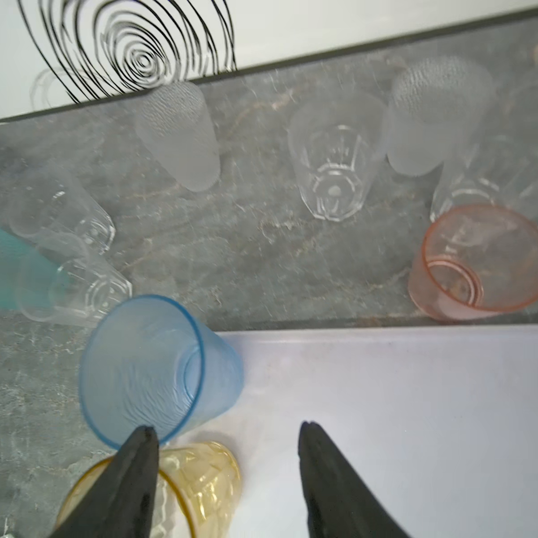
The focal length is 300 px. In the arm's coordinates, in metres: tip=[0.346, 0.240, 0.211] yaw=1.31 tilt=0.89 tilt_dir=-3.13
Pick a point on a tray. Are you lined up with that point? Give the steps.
Tray: at (501, 430)
Spot straight below the gripper: (293, 409)
Gap right in the image: about 0.154 m
Gap up in the image: about -0.013 m
Image right, in the arm's axes = (cos(yaw), sin(yaw)) = (cos(1.31), sin(1.31)) = (0.258, 0.966)
Image up, in the arm's axes = (-sin(yaw), cos(yaw)) = (-0.966, 0.258)
Move = gap right * image right + gap up * image up = 0.154 * (0.258, 0.966) + (-0.013) * (-0.966, 0.258) = (0.052, 0.145) m
Target = tip + move = (0.346, 0.240) + (0.052, 0.145) = (0.398, 0.385) m
Distance to move = sqrt(0.052^2 + 0.145^2) = 0.154 m
Lined up (within 0.02 m)? 0.154 >= 0.02, so no
